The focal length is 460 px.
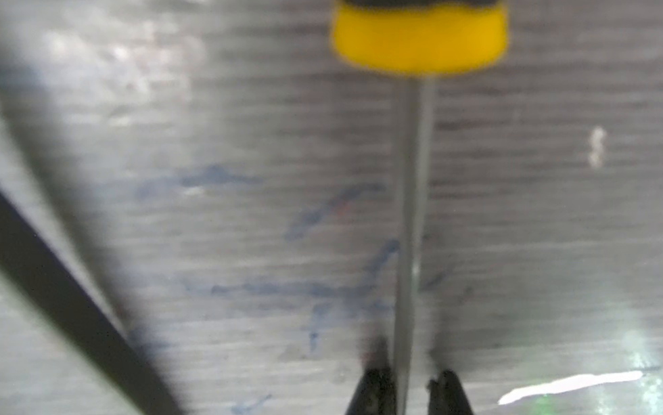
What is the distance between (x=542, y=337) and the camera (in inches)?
3.35

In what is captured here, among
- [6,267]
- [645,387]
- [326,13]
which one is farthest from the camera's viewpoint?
[645,387]

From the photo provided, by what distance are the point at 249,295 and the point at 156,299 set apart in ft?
0.047

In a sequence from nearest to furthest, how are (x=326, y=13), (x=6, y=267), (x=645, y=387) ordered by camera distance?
(x=326, y=13), (x=6, y=267), (x=645, y=387)

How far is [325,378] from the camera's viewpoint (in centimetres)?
10.0

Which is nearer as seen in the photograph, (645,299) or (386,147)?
(386,147)

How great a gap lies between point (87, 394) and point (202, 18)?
0.087 m

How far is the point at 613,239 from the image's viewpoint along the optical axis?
0.206 feet

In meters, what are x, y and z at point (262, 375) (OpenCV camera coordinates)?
(-0.012, 0.030, 0.100)

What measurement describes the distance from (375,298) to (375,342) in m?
0.014

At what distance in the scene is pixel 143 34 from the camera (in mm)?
46

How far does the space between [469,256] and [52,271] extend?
0.196ft

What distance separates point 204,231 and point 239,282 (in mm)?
12

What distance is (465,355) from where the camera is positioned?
0.300 ft

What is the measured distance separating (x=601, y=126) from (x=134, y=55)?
0.051 meters

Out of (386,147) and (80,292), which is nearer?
(386,147)

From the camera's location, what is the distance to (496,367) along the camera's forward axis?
3.74 inches

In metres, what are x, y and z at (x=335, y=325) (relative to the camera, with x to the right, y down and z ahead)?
(0.002, 0.018, 0.084)

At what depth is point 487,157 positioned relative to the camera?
2.10 inches

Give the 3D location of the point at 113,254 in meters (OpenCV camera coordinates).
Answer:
(-0.029, 0.005, 0.072)

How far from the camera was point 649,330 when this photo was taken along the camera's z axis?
0.082m

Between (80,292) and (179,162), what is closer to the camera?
(179,162)

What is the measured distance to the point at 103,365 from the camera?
0.299ft
